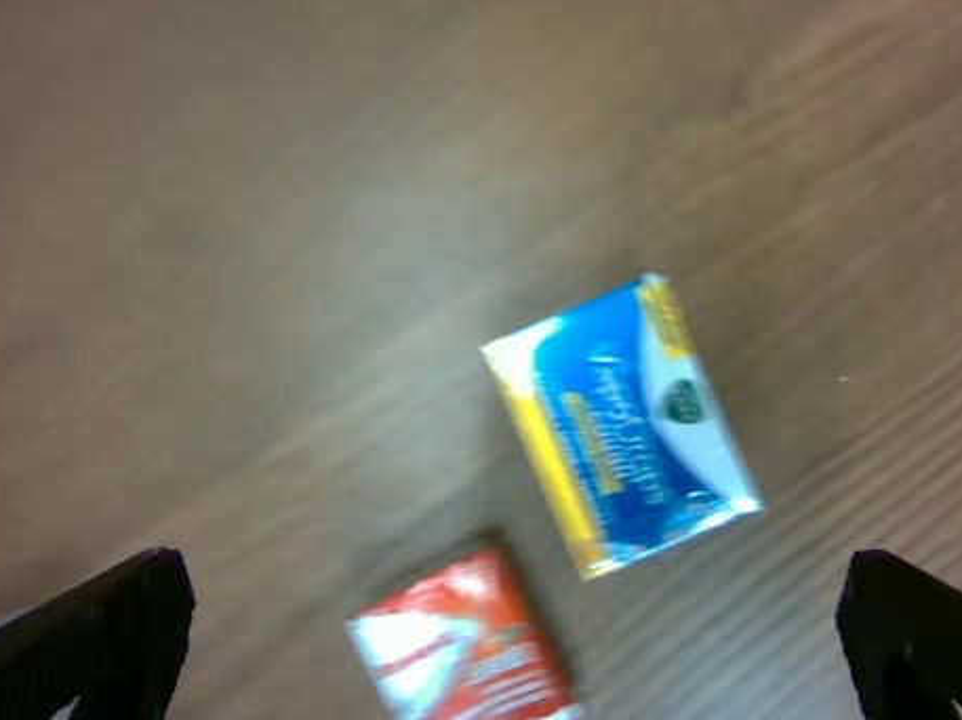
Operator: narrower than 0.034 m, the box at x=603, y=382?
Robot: nope
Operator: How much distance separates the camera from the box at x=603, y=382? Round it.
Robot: Estimated at 30 cm.
